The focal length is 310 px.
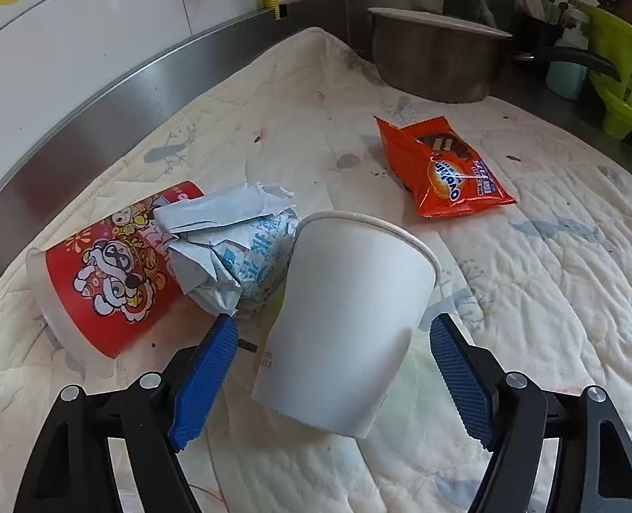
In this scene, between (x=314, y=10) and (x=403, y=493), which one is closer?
(x=403, y=493)

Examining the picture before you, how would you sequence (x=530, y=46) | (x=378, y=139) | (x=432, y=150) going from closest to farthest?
(x=432, y=150) < (x=378, y=139) < (x=530, y=46)

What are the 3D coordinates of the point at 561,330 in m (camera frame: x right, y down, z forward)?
(0.151, 0.049, 0.142)

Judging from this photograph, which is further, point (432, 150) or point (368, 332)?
point (432, 150)

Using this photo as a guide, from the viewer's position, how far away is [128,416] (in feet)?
0.192

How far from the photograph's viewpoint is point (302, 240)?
0.445ft

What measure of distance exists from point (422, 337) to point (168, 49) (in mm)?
323

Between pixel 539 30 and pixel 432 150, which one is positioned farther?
pixel 539 30

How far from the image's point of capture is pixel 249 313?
0.532 feet

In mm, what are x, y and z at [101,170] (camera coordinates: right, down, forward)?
(-181, -68, 204)

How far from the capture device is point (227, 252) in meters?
0.134

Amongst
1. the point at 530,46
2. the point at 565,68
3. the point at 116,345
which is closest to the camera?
the point at 116,345

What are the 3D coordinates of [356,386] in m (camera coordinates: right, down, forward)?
(0.014, 0.048, 0.106)

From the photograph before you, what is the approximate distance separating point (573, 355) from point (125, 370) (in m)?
0.283

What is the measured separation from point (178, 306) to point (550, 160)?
0.349 m

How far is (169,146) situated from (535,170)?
33.9 centimetres

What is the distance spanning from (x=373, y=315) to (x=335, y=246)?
1.23 inches

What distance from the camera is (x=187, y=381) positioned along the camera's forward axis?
3.03 inches

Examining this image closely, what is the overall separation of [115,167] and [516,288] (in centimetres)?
31.7

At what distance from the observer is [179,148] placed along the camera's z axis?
258 millimetres

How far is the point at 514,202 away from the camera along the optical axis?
196 millimetres

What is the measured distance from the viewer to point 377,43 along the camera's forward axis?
0.976 feet

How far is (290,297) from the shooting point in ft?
0.408
